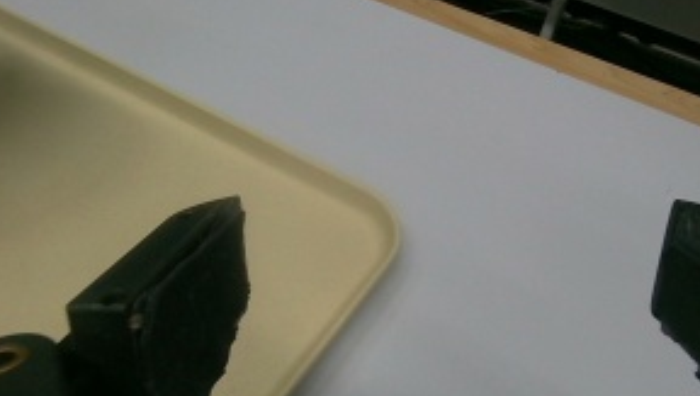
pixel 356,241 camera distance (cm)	25.2
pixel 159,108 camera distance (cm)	31.3
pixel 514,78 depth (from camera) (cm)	38.6
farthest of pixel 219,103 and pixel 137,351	pixel 219,103
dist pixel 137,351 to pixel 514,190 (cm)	25.7
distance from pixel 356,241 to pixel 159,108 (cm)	14.6
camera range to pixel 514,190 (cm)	29.2
